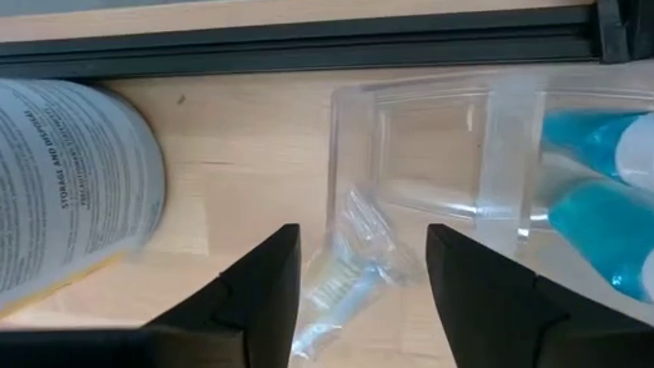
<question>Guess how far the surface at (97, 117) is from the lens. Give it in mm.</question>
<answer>~188 mm</answer>
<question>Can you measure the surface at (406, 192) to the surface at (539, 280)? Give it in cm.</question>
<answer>~12.5 cm</answer>
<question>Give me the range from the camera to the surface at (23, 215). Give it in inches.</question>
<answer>~5.6 in</answer>
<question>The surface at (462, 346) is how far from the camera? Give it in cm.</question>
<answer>~8.6 cm</answer>
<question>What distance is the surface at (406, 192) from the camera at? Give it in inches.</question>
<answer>~7.8 in</answer>
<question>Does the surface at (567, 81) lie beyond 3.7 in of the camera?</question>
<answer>yes</answer>
